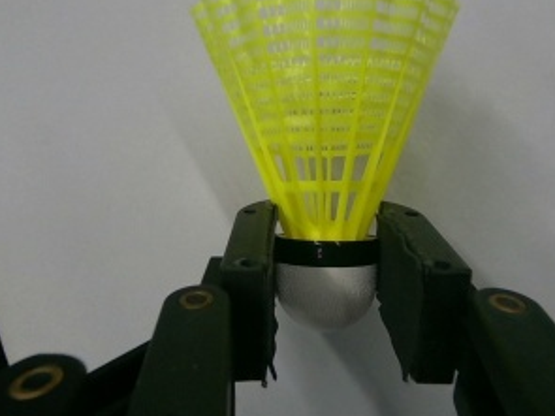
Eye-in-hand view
camera depth of the spot at x=324, y=384 - 12 cm.
camera depth of the spot at x=298, y=153 - 8 cm.
camera depth of the spot at x=550, y=91 - 13 cm.
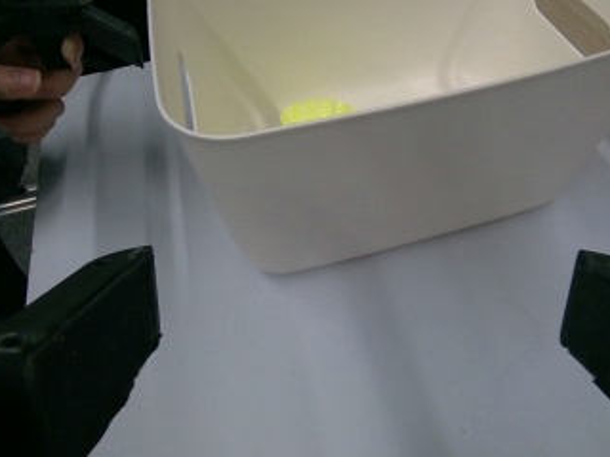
camera depth of the spot at x=521, y=431 - 23 cm.
camera depth of the spot at x=174, y=96 - 21 cm.
camera depth of the spot at x=441, y=438 - 23 cm.
